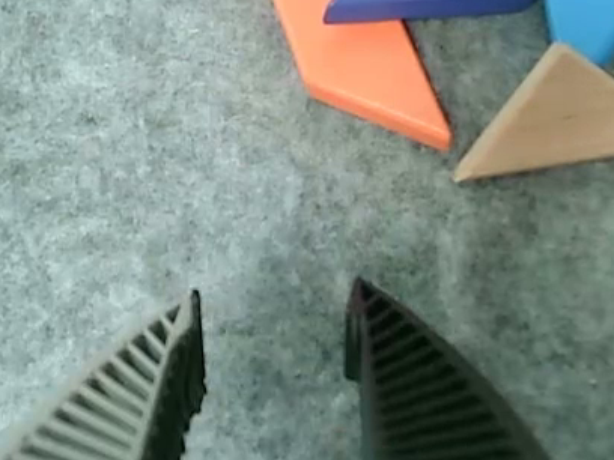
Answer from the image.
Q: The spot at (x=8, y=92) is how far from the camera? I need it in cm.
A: 14.9 cm.
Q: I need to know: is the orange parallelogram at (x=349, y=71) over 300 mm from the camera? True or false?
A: False.
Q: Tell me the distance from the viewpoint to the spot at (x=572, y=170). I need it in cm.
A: 14.2 cm.
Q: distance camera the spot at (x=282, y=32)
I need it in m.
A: 0.150 m.
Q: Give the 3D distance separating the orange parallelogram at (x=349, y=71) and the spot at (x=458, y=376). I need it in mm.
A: 71 mm.
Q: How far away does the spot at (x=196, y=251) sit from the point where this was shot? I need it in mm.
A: 143 mm.
